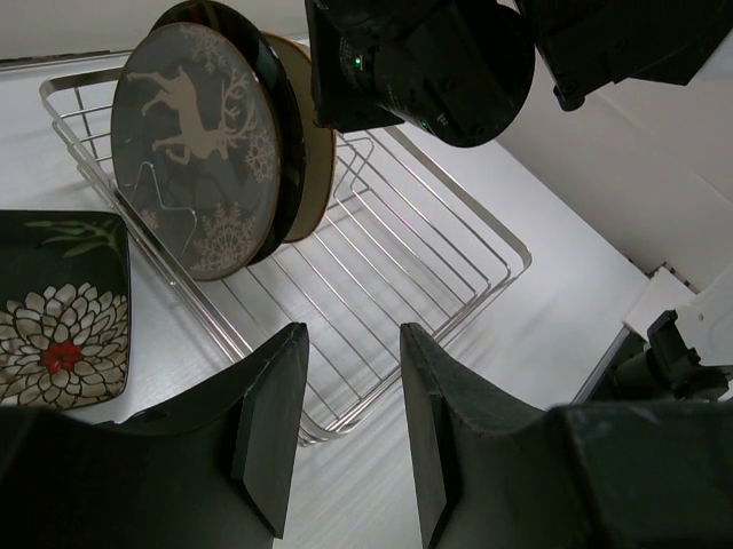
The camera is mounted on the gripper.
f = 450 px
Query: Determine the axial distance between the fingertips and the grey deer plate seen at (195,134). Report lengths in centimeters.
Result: Around 25.6 cm
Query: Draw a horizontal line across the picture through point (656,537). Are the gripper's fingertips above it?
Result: Yes
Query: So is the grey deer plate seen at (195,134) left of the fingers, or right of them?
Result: Left
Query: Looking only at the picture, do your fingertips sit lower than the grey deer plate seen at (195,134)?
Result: Yes
